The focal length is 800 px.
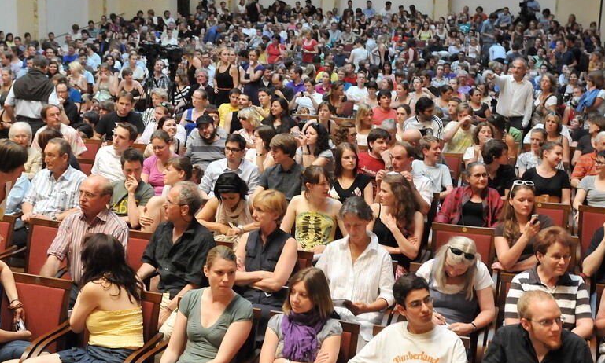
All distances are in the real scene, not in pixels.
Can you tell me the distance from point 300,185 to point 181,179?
2.55 feet

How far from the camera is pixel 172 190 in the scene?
4047 mm

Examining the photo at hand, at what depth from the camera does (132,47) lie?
15.5 m

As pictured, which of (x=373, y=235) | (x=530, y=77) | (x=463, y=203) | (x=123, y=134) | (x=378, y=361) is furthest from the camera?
(x=530, y=77)

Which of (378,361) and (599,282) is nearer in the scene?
(378,361)

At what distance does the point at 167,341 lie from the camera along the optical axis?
143 inches

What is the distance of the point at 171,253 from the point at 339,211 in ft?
2.96

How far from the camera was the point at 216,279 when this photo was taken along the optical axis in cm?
345

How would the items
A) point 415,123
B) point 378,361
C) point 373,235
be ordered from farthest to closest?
point 415,123
point 373,235
point 378,361

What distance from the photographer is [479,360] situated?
3.44 metres

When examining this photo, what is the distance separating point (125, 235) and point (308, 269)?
1.32 metres

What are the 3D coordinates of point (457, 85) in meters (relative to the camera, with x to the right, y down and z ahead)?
(2.22, -1.38, 11.53)

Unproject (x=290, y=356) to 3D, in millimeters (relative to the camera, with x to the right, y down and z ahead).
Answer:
(-50, 735, 3359)

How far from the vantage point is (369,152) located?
237 inches

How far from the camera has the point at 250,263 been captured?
4103 millimetres

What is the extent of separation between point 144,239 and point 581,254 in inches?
103

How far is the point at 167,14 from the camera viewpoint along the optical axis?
2028 cm

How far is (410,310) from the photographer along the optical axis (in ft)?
10.5

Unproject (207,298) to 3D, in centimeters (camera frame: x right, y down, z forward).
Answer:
(-42, 52, 355)

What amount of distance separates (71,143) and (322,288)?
3.81 m

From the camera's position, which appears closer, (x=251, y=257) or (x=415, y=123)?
(x=251, y=257)

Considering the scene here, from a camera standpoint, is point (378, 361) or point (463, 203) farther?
point (463, 203)

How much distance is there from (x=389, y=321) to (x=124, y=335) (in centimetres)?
121
